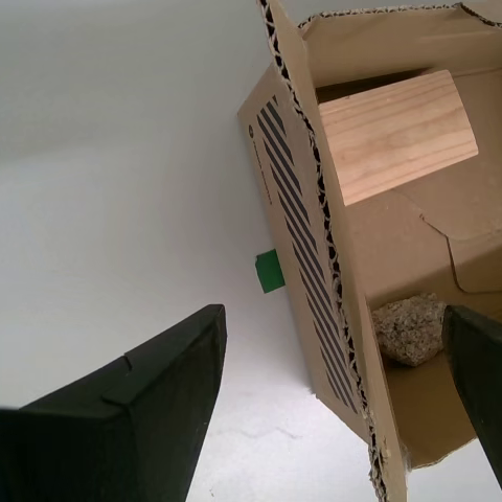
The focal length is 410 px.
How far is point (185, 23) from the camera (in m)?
0.25
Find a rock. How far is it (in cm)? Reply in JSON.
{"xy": [408, 324], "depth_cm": 27.7}
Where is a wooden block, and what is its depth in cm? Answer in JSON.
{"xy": [394, 133], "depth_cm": 25.1}
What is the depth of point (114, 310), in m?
0.24
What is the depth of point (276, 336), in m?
0.28
